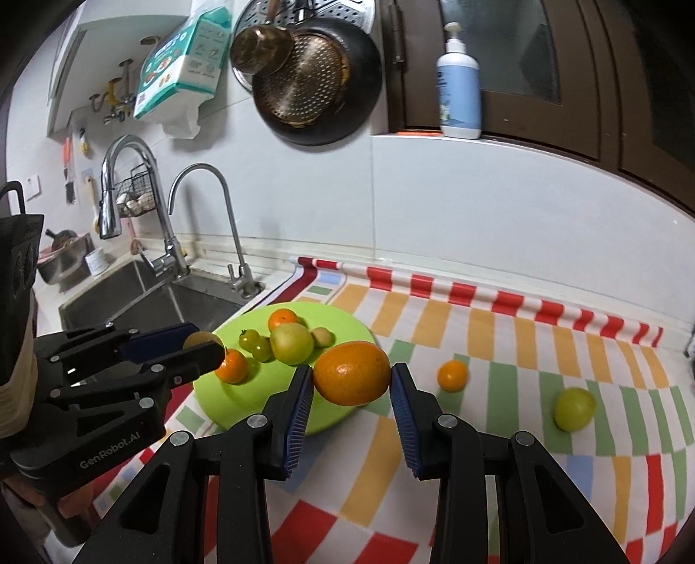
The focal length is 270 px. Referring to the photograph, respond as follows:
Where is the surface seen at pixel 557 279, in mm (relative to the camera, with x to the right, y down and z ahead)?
(320, -30, 323)

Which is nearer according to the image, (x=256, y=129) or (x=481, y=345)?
(x=481, y=345)

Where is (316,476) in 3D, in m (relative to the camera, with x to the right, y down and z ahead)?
(-0.030, 0.155, 0.196)

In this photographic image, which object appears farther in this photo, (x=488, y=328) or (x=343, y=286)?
(x=343, y=286)

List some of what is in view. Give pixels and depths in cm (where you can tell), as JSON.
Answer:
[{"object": "green fruit", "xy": [574, 409]}, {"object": "striped cloth", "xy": [500, 347], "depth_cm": 31.3}, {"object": "wall", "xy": [319, 177], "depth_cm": 41.3}]

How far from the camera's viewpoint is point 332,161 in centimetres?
38.8

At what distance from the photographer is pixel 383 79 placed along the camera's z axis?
0.315 m

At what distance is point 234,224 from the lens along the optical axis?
0.420 m

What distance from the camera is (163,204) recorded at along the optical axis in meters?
0.497

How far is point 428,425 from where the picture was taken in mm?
71

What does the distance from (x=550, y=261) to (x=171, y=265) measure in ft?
2.580

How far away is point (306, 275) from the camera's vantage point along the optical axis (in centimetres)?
50.7

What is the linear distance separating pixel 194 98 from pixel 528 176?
57.6cm

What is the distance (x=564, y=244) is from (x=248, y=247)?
1.977 ft

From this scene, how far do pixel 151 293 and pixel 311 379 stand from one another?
655 mm

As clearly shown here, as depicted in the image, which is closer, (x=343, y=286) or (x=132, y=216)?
(x=343, y=286)

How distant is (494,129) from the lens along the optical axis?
0.311 metres

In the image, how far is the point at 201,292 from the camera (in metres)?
0.524
